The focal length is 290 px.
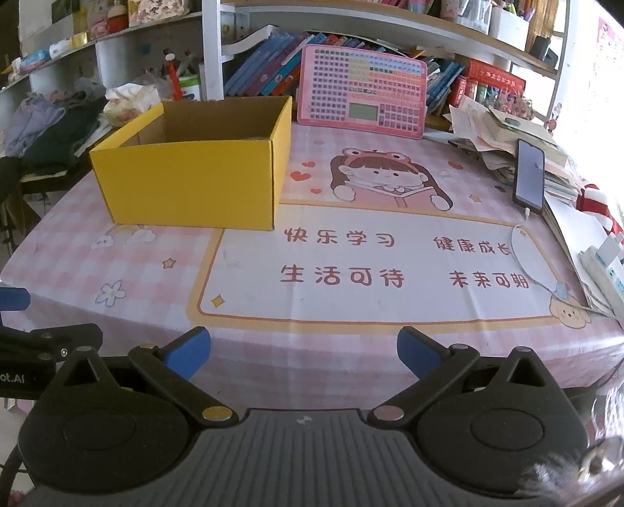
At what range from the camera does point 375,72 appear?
59.1cm

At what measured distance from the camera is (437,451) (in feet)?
0.137

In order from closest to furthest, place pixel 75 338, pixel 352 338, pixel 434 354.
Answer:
pixel 434 354 < pixel 75 338 < pixel 352 338

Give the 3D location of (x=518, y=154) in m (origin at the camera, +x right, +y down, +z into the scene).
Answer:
(0.453, -0.220, 0.452)

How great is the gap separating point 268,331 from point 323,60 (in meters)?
0.645

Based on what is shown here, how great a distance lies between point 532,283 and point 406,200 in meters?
0.234

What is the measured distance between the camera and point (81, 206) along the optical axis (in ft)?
1.300

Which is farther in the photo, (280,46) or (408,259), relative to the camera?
(280,46)

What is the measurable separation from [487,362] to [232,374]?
0.794ft

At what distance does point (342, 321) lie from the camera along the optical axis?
271 mm

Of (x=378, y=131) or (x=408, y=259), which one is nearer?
(x=408, y=259)

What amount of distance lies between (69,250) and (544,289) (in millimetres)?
679

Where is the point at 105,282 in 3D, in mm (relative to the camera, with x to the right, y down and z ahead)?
(-230, 26, 286)

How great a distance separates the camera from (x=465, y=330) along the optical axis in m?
0.264

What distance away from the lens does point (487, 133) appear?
1.698ft

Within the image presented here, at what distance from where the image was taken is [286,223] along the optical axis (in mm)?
372

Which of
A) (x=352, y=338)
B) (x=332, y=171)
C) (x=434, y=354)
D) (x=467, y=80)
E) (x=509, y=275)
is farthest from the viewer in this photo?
(x=467, y=80)

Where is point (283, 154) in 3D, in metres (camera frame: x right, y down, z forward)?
(-0.025, -0.146, 0.385)

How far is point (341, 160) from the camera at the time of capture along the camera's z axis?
0.519 m

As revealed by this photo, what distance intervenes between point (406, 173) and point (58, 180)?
0.756 meters

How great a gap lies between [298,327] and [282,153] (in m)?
0.230

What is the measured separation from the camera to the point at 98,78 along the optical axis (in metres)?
0.646

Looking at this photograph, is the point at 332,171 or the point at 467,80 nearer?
the point at 332,171
